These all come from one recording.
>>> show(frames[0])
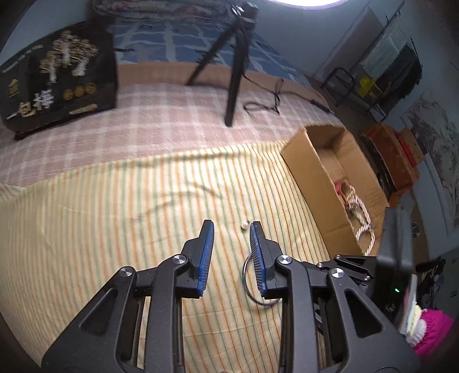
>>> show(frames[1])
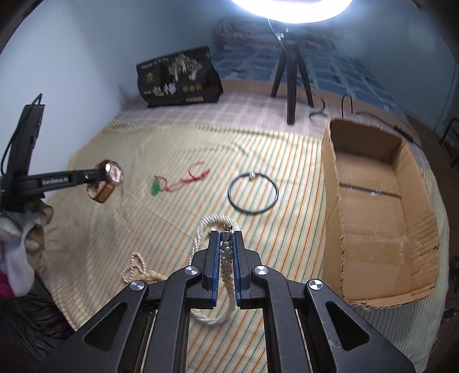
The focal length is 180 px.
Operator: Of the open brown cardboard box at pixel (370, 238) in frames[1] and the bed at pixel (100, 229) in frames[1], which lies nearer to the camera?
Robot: The open brown cardboard box is nearer.
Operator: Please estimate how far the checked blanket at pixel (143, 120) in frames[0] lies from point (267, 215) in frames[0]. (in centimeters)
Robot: approx 21.8cm
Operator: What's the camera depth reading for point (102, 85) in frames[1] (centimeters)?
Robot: That's 38.9cm.
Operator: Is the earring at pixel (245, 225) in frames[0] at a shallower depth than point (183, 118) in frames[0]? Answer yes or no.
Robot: Yes.
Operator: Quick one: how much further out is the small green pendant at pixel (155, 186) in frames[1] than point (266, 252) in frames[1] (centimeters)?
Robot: The small green pendant at pixel (155, 186) in frames[1] sits 8.3cm further back.
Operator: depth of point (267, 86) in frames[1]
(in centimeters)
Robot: Maybe 43.6cm.
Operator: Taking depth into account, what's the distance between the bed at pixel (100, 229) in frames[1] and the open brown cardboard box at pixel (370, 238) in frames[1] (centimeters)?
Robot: Just about 41.4cm.
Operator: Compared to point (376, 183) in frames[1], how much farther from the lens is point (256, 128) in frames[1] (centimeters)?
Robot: The gap is 11.3cm.
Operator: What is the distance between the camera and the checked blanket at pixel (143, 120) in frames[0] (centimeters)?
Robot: About 22.5cm.
